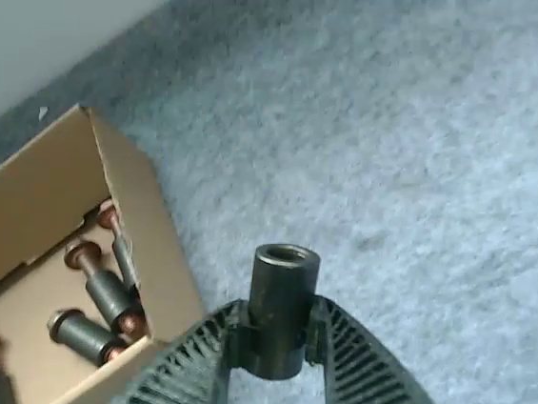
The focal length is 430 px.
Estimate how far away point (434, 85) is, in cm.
22.1
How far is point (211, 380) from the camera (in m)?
0.091
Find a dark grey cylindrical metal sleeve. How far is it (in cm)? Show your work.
Position in the image: (281, 295)
Endpoints: (247, 307), (308, 315)
Size in the image = sqrt((308 - 247)^2 + (315 - 307)^2) = 62 px
True size ≈ 1.7 cm
Distance from the camera = focal length * true size / size in the image = 430 * 1.7 / 62 = 11.8 cm
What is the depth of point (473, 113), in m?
0.206
